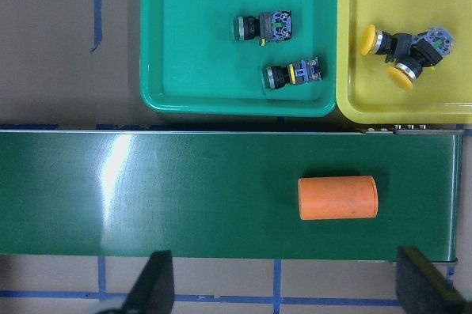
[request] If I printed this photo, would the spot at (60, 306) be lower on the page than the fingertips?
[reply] Yes.
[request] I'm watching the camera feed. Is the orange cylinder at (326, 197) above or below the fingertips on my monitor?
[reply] Above.
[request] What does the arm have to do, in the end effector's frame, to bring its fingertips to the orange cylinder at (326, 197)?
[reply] Right by 0.065 metres, down by 0.049 metres and forward by 0.238 metres.
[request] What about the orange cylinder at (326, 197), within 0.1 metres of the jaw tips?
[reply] No.
